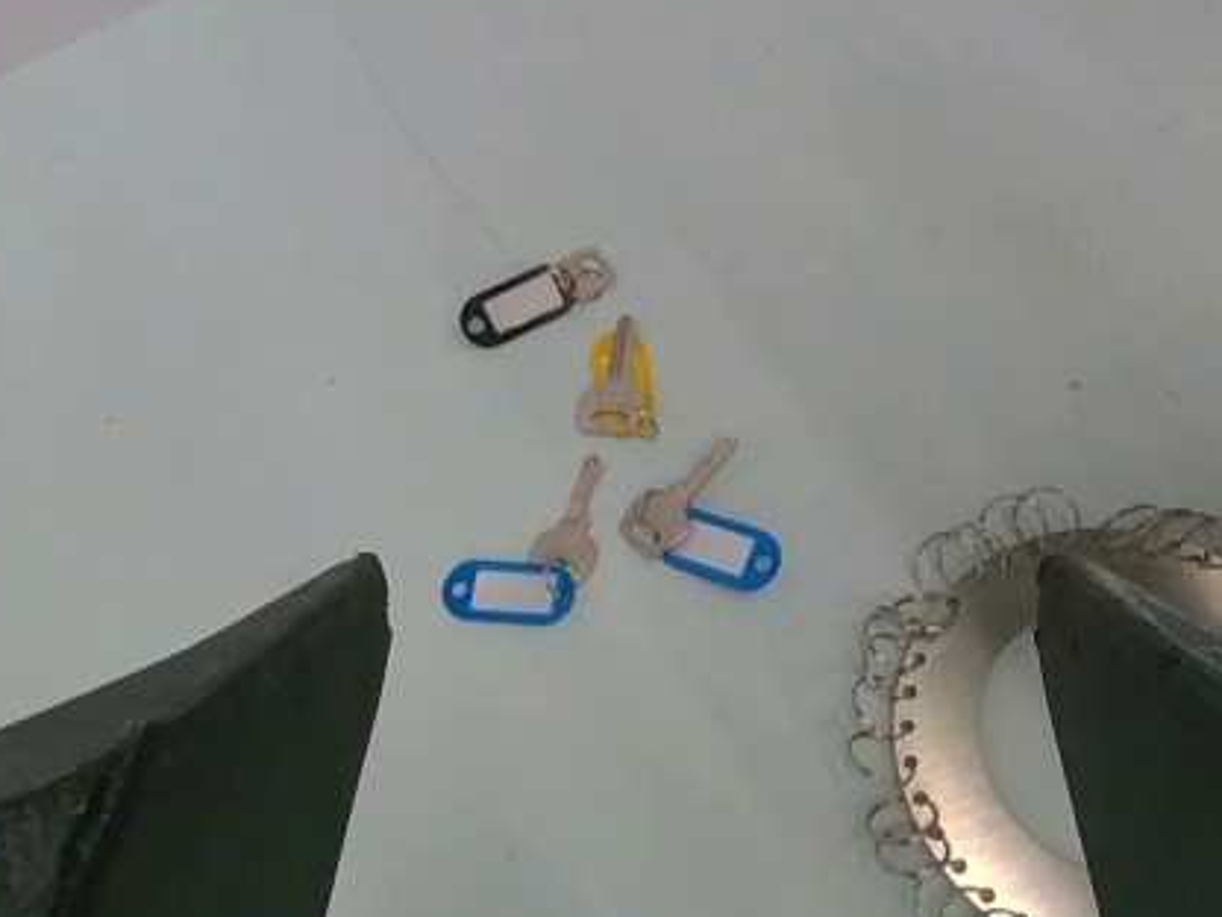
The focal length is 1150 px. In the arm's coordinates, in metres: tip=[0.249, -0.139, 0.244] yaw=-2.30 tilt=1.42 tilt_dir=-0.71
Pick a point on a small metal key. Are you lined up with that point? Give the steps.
Small metal key: pixel (656, 524)
Spot straight below the gripper: (810, 892)
Gap right in the image ~ -0.048 m
Gap up in the image ~ 0.125 m
Image right, in the arm's axes = (cos(yaw), sin(yaw)) = (cos(-2.30), sin(-2.30)) = (-0.666, -0.746)
Image up, in the arm's axes = (-sin(yaw), cos(yaw)) = (0.746, -0.666)
Move = gap right * image right + gap up * image up = -0.048 * (-0.666, -0.746) + 0.125 * (0.746, -0.666) = (0.125, -0.047) m
Goal = tip + move = (0.249, -0.139) + (0.125, -0.047) = (0.374, -0.186) m
Length of the move = sqrt(0.125**2 + (-0.047)**2) = 0.134 m
Lined up (within 0.02 m)? 0.134 >= 0.02, so no
